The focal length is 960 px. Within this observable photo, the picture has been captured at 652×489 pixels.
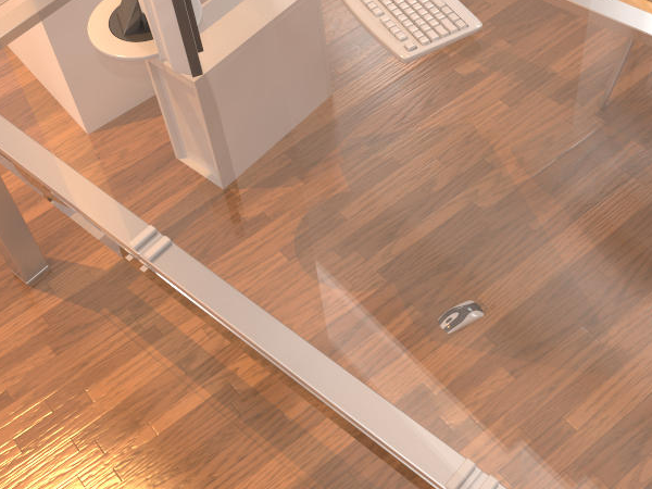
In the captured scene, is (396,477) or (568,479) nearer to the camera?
(568,479)

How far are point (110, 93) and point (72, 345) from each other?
0.81 metres

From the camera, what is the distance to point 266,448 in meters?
2.23

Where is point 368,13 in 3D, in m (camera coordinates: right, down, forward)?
(0.09, -0.47, 1.93)

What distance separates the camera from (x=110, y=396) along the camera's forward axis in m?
2.34

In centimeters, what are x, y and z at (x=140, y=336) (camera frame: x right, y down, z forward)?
(-47, 23, 244)

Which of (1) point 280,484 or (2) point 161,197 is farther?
(1) point 280,484

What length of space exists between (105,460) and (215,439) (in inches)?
10.2

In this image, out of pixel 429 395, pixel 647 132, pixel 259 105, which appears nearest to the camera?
pixel 429 395

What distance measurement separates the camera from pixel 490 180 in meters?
1.67

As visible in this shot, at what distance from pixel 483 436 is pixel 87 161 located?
0.89 m

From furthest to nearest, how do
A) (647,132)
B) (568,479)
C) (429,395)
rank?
(647,132), (429,395), (568,479)

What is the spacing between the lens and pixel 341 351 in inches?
58.9

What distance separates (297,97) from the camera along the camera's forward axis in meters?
1.84

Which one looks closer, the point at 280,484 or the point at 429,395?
the point at 429,395

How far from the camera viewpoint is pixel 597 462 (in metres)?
1.36

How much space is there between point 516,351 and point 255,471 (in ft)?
3.02

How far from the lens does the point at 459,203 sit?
5.40ft

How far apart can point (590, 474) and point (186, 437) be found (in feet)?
3.78

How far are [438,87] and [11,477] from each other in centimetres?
133

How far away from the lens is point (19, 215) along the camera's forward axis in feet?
7.89

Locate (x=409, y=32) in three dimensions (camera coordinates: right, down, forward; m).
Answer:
(0.16, -0.42, 1.89)

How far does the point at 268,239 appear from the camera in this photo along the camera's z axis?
164 cm
